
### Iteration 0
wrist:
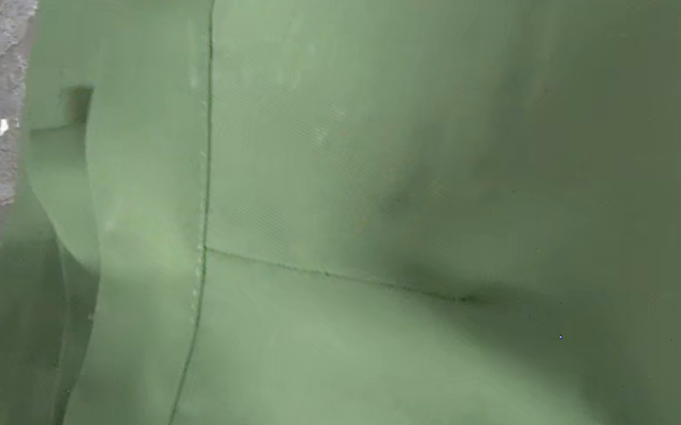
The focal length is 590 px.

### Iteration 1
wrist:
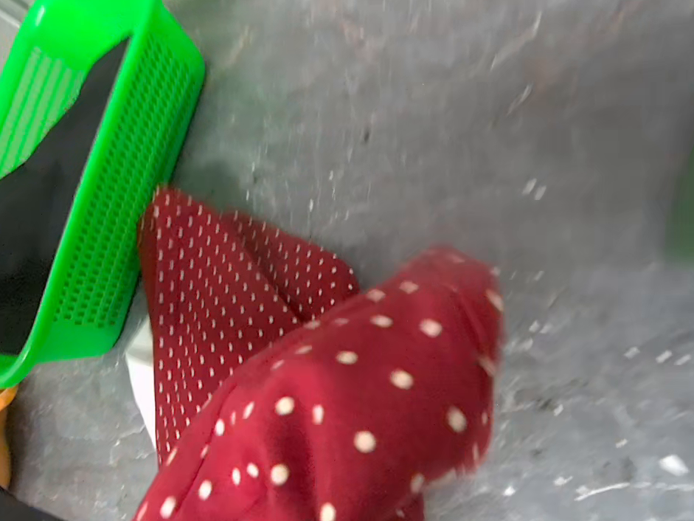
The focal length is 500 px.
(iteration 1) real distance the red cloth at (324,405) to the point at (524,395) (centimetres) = 20.7

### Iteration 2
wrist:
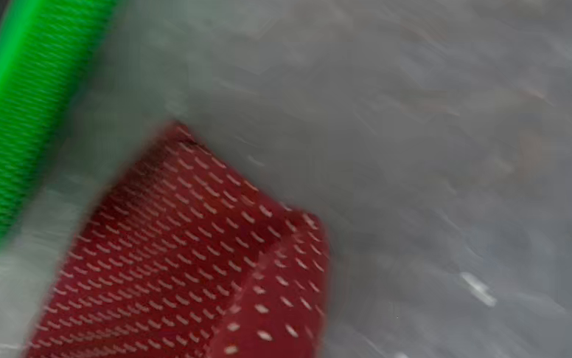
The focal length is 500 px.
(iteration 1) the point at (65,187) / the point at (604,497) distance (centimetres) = 55.5

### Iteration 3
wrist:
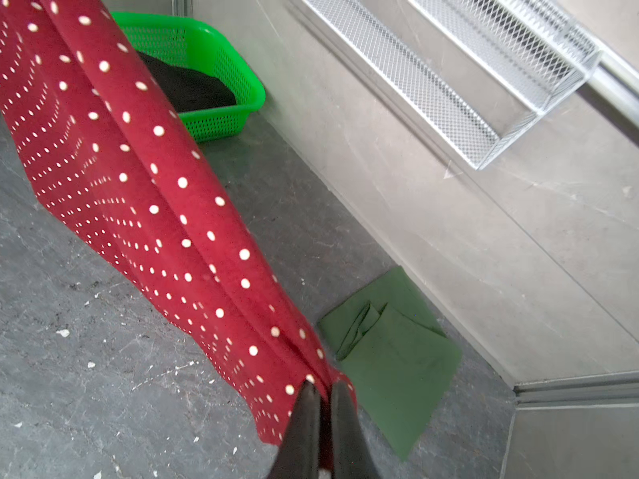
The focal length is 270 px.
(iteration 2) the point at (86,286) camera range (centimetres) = 35.5

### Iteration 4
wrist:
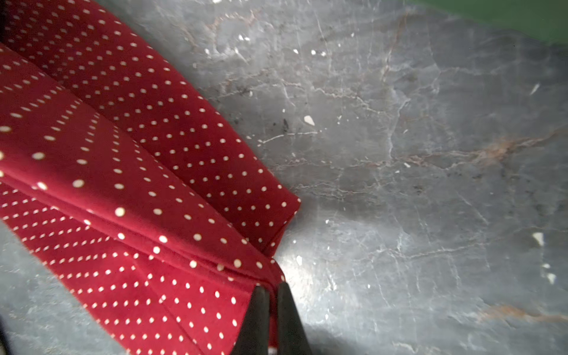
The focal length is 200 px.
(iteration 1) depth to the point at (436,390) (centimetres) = 10.7
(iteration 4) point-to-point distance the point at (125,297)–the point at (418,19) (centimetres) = 29.4
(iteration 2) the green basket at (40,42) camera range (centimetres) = 35.1
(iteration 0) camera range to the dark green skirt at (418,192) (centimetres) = 14.5
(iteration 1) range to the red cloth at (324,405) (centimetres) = 10.2
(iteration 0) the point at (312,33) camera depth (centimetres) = 15.3
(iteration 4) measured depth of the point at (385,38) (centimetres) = 13.7
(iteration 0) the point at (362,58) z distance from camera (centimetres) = 14.7
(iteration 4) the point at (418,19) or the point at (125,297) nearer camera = point at (418,19)
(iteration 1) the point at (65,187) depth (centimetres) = 53.6
